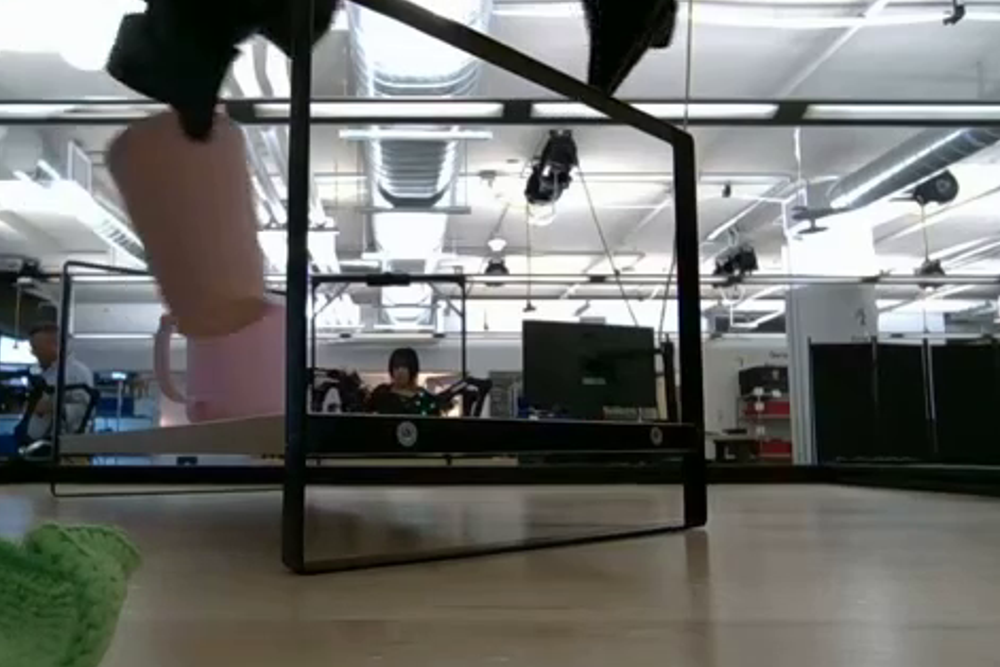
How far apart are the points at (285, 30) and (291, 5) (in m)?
0.02
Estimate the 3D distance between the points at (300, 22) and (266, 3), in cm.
5.6
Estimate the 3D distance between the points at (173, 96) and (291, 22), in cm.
10.0
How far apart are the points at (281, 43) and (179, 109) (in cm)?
10.4
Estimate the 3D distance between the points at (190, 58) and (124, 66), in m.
0.10
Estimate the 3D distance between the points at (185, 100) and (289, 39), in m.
0.11
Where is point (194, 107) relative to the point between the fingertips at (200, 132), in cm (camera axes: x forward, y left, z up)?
-0.7, 0.1, 1.1
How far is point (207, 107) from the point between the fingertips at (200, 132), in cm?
1.4
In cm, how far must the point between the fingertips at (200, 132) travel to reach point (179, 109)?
1.7
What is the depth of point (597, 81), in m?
0.44
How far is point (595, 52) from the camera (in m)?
0.43
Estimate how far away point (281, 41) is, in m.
0.44
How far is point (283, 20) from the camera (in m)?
0.42
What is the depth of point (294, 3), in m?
0.41
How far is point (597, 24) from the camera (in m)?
0.43
